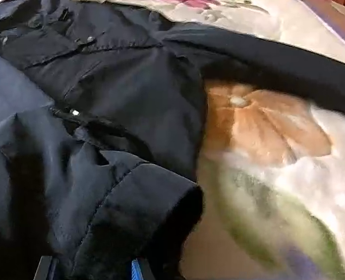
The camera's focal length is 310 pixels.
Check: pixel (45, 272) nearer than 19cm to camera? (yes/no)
yes
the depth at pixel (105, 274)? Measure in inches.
4.3
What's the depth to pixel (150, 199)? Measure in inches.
4.8
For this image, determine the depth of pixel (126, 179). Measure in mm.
128
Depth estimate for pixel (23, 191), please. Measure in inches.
5.3
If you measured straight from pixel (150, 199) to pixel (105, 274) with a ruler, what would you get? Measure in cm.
3.6
